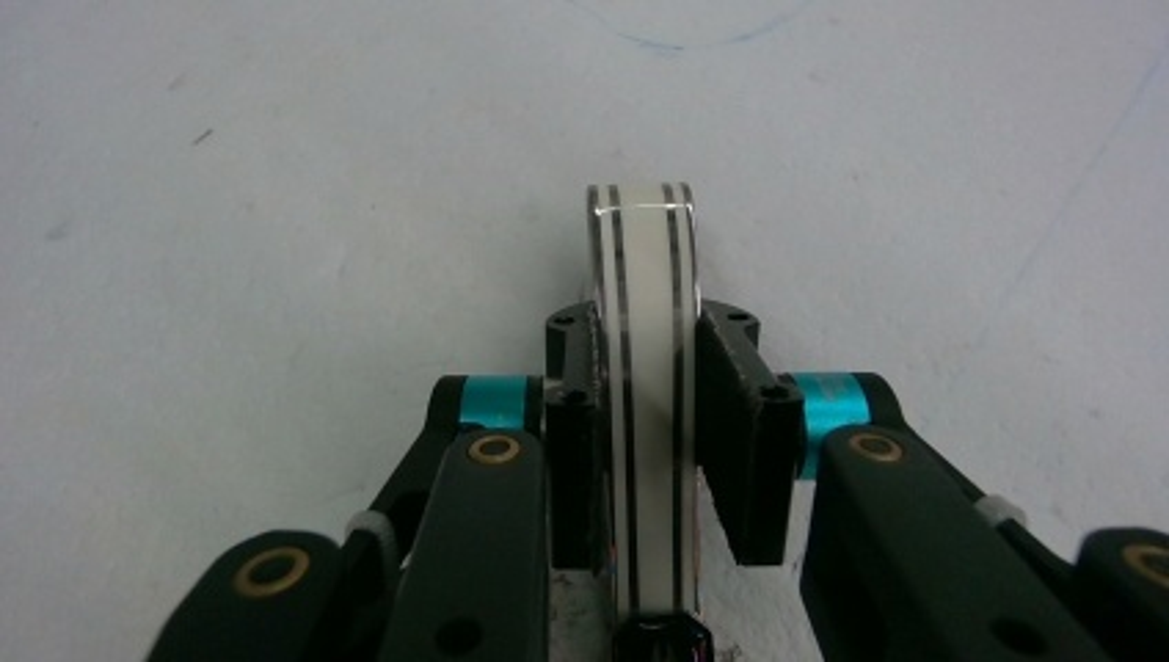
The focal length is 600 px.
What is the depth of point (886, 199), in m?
0.12
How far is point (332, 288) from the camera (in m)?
0.11
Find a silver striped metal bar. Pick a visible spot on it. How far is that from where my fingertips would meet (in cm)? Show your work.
Where the fingertips would meet: pixel (631, 365), depth ≈ 11.2 cm
Silver striped metal bar: pixel (638, 216), depth ≈ 8.2 cm
Ahead = object depth − fingertip depth = 8.2 − 11.2 = -3.0 cm
Right of the fingertips ≈ -0.1 cm
Down from the fingertips ≈ -2.2 cm
Total distance = √(ahead² + right² + down²) = √((-3.0)² + (-0.1)² + (-2.2)²) = 3.7 cm
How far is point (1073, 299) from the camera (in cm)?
11.8
